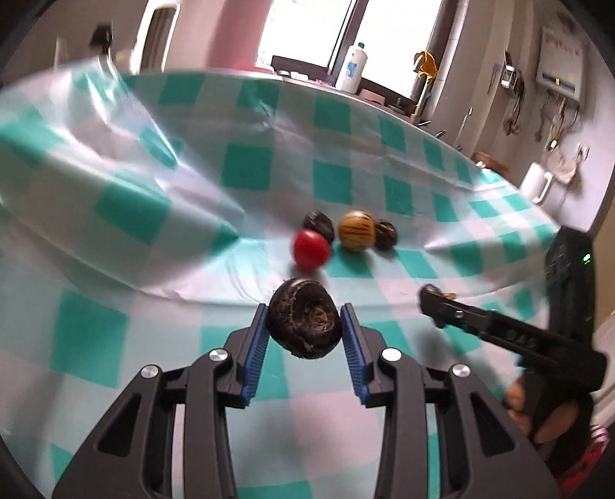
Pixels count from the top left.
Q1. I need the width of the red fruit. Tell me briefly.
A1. 1.4 in

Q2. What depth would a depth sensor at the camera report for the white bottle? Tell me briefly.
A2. Maybe 30.6 in.

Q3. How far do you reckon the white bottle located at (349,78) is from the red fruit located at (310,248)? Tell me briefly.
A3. Looks like 36.4 in.

